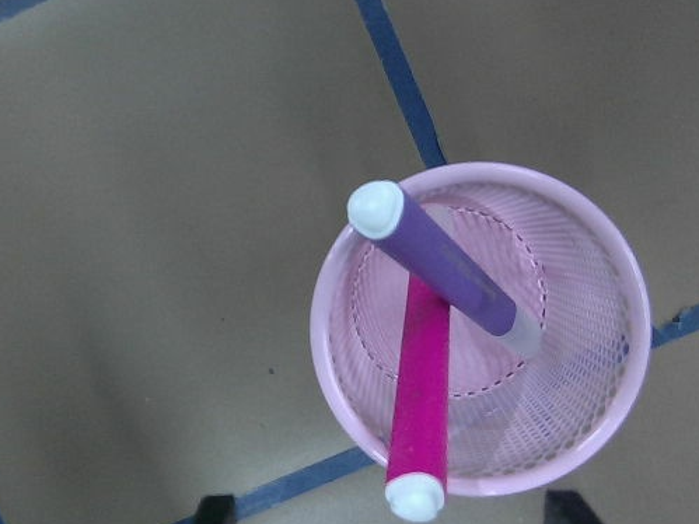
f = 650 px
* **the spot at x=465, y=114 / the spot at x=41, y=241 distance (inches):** 7.5
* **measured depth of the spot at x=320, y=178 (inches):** 10.8
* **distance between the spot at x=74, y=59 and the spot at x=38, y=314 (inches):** 4.4
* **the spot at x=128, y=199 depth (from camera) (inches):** 11.1
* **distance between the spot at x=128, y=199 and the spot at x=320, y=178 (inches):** 3.3
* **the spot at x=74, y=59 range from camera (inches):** 11.1
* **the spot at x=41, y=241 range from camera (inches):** 11.2
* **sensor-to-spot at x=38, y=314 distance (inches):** 11.2
